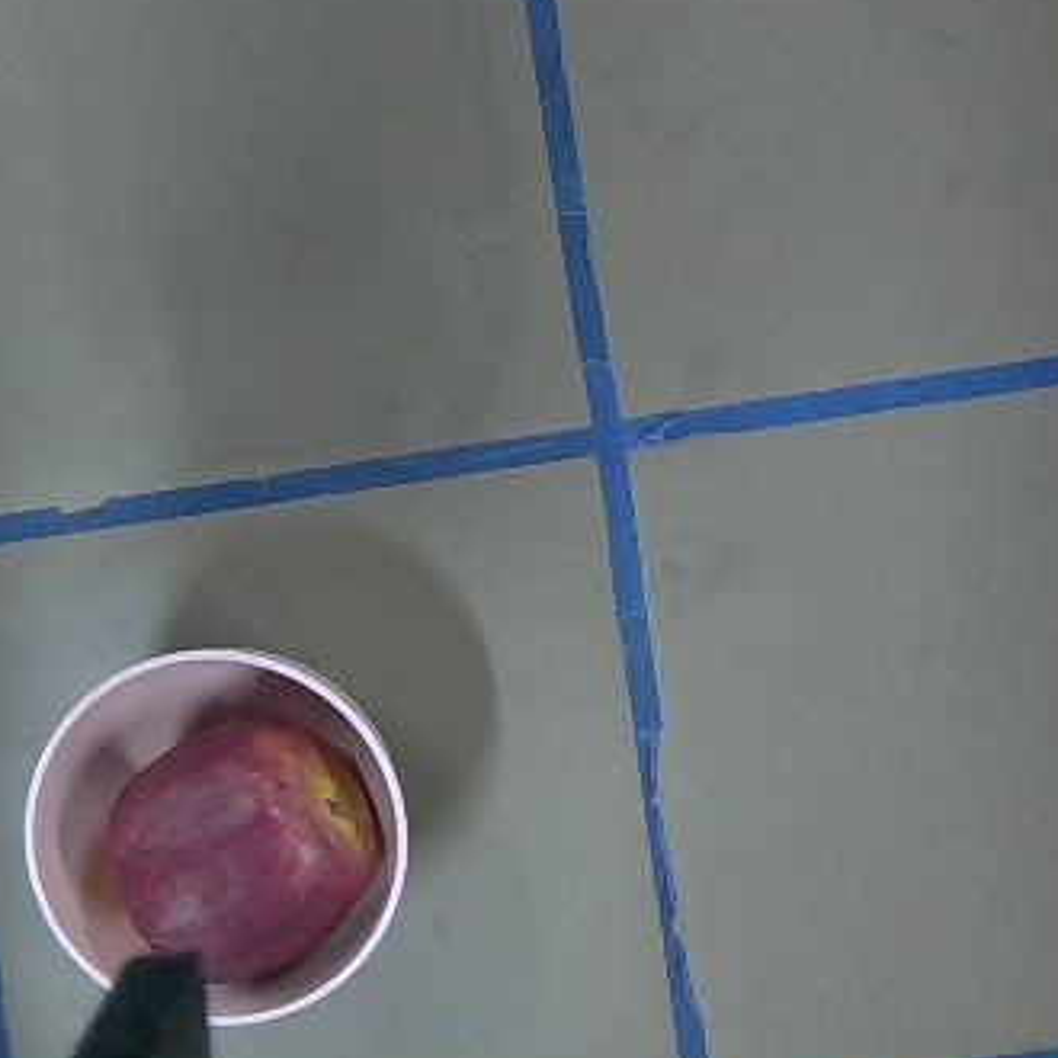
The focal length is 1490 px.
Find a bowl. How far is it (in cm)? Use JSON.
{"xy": [155, 703], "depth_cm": 50.4}
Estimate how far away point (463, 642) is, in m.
0.514
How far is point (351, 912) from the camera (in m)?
0.483
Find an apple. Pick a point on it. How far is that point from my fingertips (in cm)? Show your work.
Where the fingertips would meet: pixel (652, 979), depth ~ 16.0 cm
Apple: pixel (248, 848), depth ~ 46.5 cm
Ahead = object depth - fingertip depth = 46.5 - 16.0 = 30.5 cm
Right of the fingertips ~ -10.3 cm
Down from the fingertips ~ 6.8 cm
Distance = sqrt(ahead**2 + right**2 + down**2) = sqrt(30.5**2 + (-10.3)**2 + 6.8**2) = 32.9 cm
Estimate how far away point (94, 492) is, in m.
0.514
